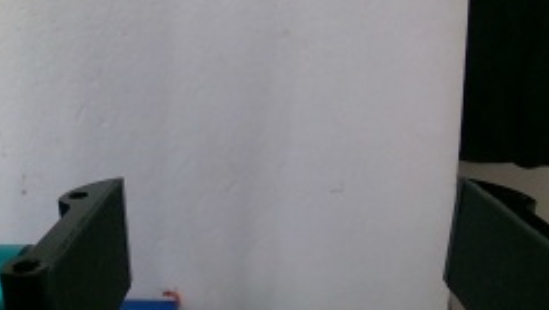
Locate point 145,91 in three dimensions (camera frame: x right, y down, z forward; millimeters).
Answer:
(-66, -32, 248)

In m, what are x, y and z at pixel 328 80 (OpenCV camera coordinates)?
(0.027, -0.037, 0.255)

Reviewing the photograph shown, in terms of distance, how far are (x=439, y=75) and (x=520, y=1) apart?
0.574ft

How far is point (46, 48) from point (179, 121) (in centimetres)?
7.5

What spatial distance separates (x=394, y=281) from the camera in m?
0.262

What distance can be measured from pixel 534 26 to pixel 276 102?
0.238 m

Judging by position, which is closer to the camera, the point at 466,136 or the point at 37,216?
the point at 37,216

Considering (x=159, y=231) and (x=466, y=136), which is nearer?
(x=159, y=231)

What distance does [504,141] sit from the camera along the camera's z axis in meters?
0.407

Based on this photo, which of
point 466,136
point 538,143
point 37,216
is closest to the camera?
point 37,216

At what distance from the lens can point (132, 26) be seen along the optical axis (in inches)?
9.70

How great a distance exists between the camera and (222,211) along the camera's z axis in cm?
25.3

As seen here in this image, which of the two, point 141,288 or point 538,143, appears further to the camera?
point 538,143

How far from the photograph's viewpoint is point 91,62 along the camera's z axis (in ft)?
0.805

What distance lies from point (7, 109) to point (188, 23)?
102mm

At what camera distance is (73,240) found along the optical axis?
82mm

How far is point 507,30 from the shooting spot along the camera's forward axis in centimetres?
38.6

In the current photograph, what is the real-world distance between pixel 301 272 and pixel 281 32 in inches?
4.88

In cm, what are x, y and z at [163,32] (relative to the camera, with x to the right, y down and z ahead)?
(-5.6, -6.1, 24.8)

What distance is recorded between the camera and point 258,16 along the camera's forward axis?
0.251 metres

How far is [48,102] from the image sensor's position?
0.802ft

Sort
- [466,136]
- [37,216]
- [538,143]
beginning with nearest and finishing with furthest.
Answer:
1. [37,216]
2. [538,143]
3. [466,136]

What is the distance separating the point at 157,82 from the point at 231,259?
3.89 inches
